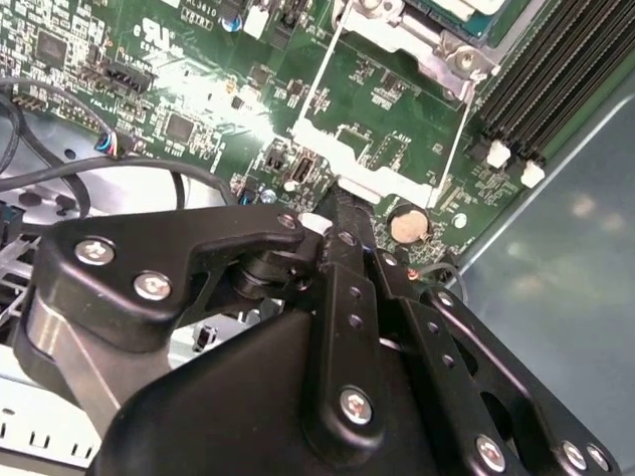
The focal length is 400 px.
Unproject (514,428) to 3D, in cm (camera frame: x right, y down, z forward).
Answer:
(4.6, 4.4, 9.2)

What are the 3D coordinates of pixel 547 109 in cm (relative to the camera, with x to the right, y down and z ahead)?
(10.1, -5.6, 17.4)

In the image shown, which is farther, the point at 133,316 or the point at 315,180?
the point at 315,180

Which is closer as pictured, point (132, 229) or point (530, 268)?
point (132, 229)

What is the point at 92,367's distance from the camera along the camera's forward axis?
62 millimetres

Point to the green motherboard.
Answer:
(198,97)

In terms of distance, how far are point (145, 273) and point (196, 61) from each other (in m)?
0.127

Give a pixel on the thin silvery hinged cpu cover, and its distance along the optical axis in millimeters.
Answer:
(399, 185), 149 millimeters

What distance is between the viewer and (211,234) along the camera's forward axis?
0.092 metres

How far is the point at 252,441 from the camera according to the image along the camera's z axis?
0.056m

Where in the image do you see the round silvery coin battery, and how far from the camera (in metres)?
(405, 225), 0.206 metres

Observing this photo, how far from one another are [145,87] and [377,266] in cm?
12.9

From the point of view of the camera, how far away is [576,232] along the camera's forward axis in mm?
201

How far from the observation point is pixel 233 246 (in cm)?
9.5

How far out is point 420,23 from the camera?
0.154m

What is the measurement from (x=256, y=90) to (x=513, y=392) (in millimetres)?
148

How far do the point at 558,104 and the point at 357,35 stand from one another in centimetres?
9.5

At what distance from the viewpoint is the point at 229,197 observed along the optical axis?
0.595 ft

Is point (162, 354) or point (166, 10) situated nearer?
point (162, 354)

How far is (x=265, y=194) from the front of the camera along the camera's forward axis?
0.202 m
